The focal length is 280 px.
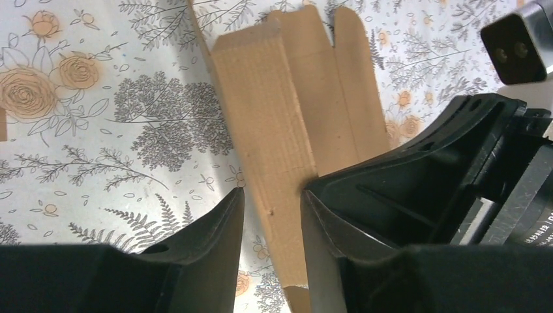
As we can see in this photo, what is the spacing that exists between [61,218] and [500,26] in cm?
34.4

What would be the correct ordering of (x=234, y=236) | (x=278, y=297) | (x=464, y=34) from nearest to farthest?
(x=234, y=236) → (x=278, y=297) → (x=464, y=34)

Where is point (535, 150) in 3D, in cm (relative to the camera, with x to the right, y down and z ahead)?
(12.2, -0.4, 13.1)

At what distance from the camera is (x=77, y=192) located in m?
0.24

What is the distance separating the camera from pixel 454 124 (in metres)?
0.16

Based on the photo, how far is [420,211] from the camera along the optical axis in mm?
168

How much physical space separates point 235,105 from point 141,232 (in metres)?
0.16

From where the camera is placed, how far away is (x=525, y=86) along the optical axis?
172 mm

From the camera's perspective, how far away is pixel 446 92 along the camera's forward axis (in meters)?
0.39

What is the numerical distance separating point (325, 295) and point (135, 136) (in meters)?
0.23

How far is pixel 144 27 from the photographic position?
241mm

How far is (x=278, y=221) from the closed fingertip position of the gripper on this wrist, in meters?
0.05

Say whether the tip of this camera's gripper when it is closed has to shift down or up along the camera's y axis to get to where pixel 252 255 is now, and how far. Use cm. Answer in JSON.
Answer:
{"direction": "down", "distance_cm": 8.6}

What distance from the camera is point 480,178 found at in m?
0.15

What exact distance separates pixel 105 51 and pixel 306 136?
0.18m

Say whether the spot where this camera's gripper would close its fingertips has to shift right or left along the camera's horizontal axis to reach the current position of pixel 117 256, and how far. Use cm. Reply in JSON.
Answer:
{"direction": "left", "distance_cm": 1.9}

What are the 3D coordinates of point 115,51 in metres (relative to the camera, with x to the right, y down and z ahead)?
(-0.138, -0.091, 0.235)

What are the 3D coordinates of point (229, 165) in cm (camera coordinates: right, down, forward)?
(-4.9, 0.6, 28.4)

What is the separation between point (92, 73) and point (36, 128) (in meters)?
0.06

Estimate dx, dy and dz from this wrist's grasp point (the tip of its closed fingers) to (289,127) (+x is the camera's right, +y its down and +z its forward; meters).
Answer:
(0.009, -0.040, 0.033)

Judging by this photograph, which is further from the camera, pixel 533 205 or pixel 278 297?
pixel 278 297

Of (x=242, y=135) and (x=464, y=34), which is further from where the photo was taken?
(x=464, y=34)

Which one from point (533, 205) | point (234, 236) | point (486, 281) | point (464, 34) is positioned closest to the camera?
point (486, 281)

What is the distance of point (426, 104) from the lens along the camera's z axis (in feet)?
1.24

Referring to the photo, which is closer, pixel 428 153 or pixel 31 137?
pixel 428 153

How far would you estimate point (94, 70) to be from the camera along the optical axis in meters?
0.23

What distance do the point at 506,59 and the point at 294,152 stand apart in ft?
0.46
